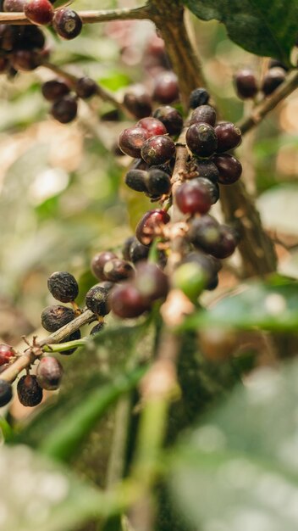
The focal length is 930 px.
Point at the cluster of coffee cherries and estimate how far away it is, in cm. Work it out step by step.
Location: (267, 82)
Edge pixels: (236, 89), (288, 69)
Size in pixels = sqrt((288 - 236)^2 + (89 - 69)^2) = 56 px
Actual size ≈ 3.0 cm
Distance from the camera = focal length * actual size / size in pixels = 930 * 3.0 / 56 = 49.8 cm
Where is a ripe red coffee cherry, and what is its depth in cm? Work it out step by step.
Location: (193, 198)
Edge pixels: (177, 190), (211, 204)
Size in pixels = sqrt((211 - 177)^2 + (204 - 190)^2) = 37 px
Actual size ≈ 1.3 cm
Distance from the camera = focal length * actual size / size in pixels = 930 * 1.3 / 37 = 32.7 cm
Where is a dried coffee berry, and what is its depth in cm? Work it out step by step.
Location: (63, 286)
Edge pixels: (51, 275), (75, 298)
Size in pixels = sqrt((75 - 51)^2 + (298 - 275)^2) = 33 px
Actual size ≈ 1.5 cm
Distance from the camera = focal length * actual size / size in pixels = 930 * 1.5 / 33 = 42.3 cm
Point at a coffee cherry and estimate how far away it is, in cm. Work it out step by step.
Location: (127, 301)
Edge pixels: (111, 292), (145, 310)
Size in pixels = sqrt((145 - 111)^2 + (310 - 292)^2) = 38 px
Actual size ≈ 1.3 cm
Distance from the camera = focal length * actual size / size in pixels = 930 * 1.3 / 38 = 31.8 cm
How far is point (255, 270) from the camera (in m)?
0.529
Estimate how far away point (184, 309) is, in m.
0.314
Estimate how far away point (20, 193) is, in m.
0.677
